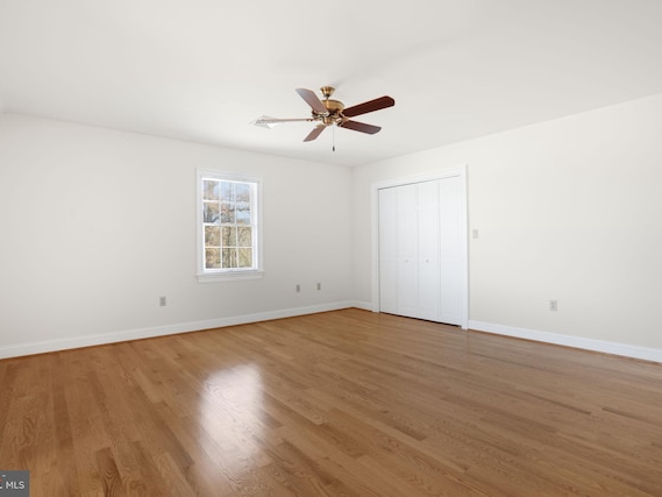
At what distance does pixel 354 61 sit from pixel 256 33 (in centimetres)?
78

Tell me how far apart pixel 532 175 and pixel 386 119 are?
1.90 meters

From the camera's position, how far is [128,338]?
4298 mm

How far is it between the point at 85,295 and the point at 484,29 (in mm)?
4627

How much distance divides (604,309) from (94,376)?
5.07 meters

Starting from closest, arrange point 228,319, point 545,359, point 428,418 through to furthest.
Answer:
point 428,418, point 545,359, point 228,319

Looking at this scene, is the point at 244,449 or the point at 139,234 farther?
the point at 139,234

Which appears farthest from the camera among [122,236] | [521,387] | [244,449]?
[122,236]

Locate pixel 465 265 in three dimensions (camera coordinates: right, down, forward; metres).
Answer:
(1.85, 0.24, 4.99)

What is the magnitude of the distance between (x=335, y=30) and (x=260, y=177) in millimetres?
3324

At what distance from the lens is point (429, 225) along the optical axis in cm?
546

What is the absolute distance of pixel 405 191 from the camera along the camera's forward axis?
19.1ft

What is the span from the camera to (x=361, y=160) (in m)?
6.11

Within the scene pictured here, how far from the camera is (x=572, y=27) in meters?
2.41

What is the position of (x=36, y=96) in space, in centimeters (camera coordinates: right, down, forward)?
(-275, -142, 327)

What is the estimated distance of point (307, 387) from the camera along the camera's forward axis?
114 inches

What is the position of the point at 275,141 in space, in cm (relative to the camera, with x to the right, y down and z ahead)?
(-76, -146, 486)

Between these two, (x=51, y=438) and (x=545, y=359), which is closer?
(x=51, y=438)

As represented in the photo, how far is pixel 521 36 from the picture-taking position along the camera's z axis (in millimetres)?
2505

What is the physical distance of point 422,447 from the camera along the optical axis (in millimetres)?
2029

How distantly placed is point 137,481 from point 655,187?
4.80 meters

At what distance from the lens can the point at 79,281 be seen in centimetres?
401

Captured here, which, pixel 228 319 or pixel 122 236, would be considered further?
pixel 228 319
